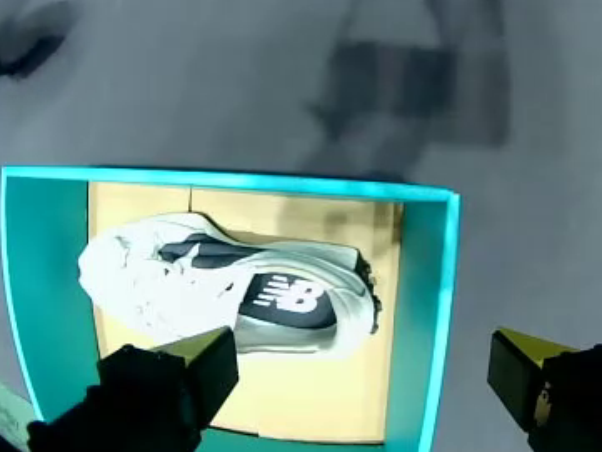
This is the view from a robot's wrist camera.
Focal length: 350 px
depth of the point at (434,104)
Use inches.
approximately 12.6 inches
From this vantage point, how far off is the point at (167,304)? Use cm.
approximately 26.2 centimeters
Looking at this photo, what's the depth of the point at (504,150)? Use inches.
approximately 12.4 inches
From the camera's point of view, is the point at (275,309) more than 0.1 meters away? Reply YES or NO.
YES
